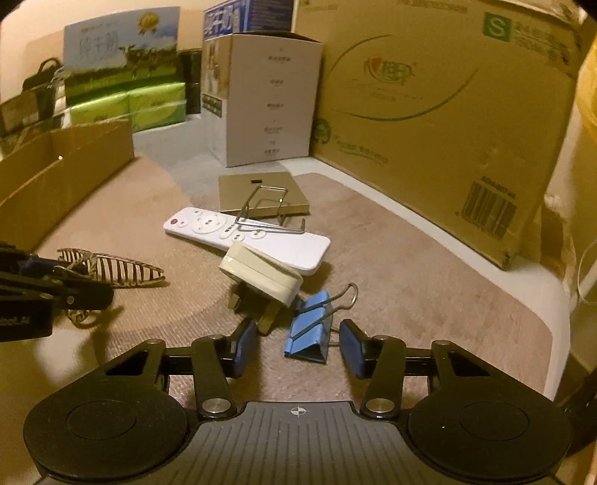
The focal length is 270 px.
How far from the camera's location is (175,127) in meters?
0.51

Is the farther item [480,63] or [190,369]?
[480,63]

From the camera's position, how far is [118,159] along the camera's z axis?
0.32 m

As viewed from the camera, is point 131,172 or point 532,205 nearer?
point 532,205

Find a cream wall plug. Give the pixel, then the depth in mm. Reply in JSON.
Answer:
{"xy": [261, 276], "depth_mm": 156}

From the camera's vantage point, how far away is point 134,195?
28.0 cm

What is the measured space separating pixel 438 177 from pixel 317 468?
30.1cm

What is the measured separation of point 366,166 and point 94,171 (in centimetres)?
35.7

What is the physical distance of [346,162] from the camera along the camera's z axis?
0.37 m

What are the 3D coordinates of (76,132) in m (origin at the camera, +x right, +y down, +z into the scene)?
(-0.375, -0.213, 0.325)

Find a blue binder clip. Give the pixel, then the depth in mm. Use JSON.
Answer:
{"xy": [310, 332], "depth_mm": 154}

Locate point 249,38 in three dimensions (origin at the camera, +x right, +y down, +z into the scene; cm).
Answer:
(-5.7, -26.0, 25.2)

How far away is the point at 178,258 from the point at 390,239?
0.633 ft

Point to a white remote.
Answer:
(246, 237)

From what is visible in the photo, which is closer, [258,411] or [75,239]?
[258,411]

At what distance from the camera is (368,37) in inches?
9.90

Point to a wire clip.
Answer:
[261, 212]

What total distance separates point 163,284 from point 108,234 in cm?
10.0

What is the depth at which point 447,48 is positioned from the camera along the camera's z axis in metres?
0.19

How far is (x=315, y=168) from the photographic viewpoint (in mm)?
378

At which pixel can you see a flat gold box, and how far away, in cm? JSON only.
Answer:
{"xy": [261, 194], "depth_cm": 27.9}

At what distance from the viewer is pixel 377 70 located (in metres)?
0.27
